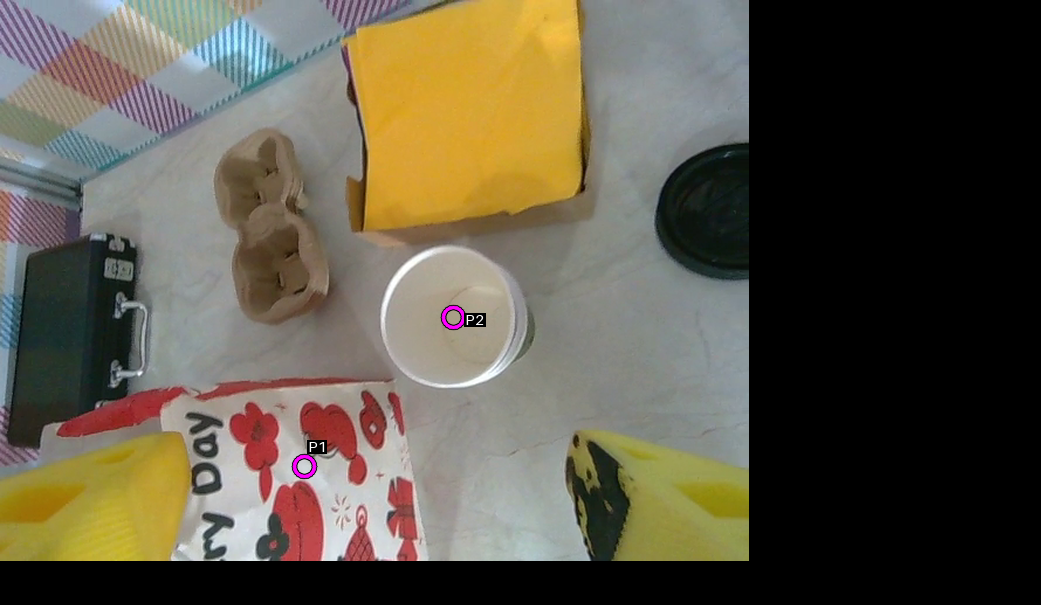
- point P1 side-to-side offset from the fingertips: left 4.3 cm
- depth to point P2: 37.0 cm
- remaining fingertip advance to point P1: 14.0 cm
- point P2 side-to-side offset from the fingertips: right 6.5 cm
